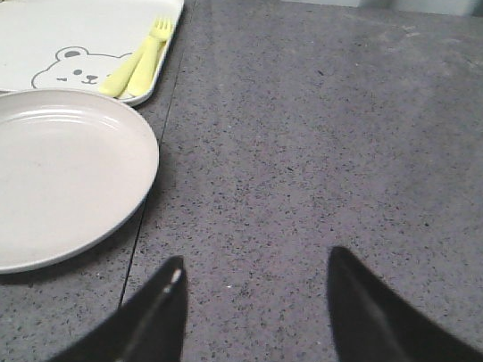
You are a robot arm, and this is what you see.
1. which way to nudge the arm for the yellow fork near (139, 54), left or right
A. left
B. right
A. left
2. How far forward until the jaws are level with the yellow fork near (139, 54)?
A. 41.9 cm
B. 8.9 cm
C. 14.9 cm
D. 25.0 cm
A. 41.9 cm
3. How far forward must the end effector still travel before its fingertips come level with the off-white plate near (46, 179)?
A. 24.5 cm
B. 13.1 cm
A. 24.5 cm
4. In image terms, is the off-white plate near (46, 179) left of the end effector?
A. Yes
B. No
A. Yes
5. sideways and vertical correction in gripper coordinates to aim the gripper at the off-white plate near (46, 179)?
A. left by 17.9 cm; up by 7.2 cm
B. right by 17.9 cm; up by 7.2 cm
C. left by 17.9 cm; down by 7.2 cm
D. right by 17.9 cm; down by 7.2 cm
C. left by 17.9 cm; down by 7.2 cm
